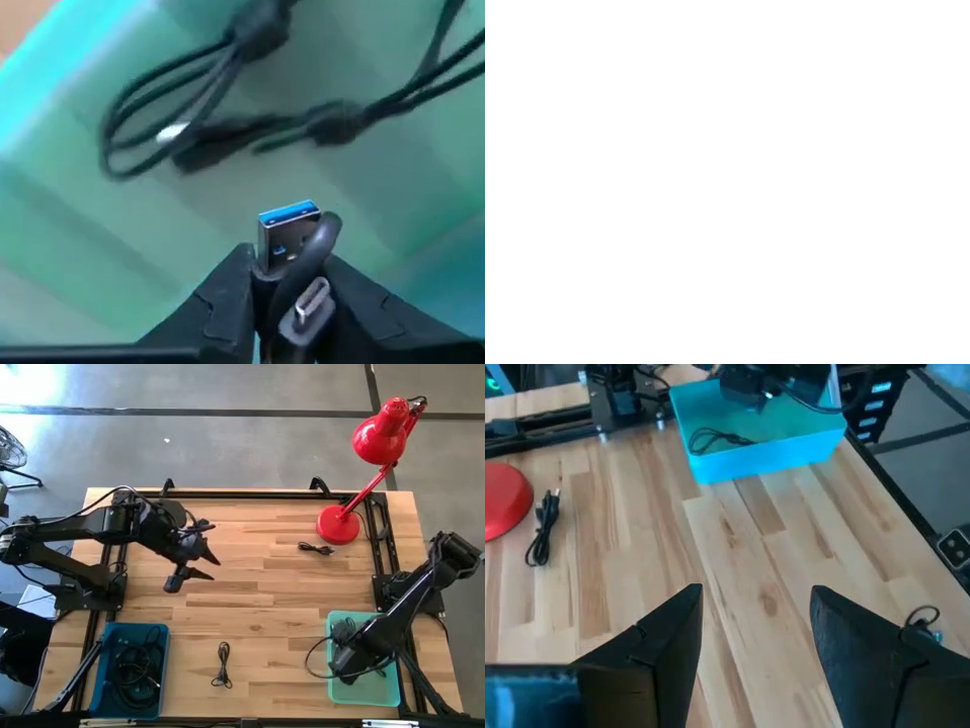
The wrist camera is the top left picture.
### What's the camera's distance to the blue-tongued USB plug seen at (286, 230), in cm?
It's about 8.3 cm away.

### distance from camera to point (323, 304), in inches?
It's about 3.0 in away.

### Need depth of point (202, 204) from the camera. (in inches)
Close to 7.3 in.

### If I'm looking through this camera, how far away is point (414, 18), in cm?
Point (414, 18) sits about 15.3 cm away.

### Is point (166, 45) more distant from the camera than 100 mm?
yes

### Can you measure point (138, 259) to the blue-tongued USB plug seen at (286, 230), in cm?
About 13.3 cm.

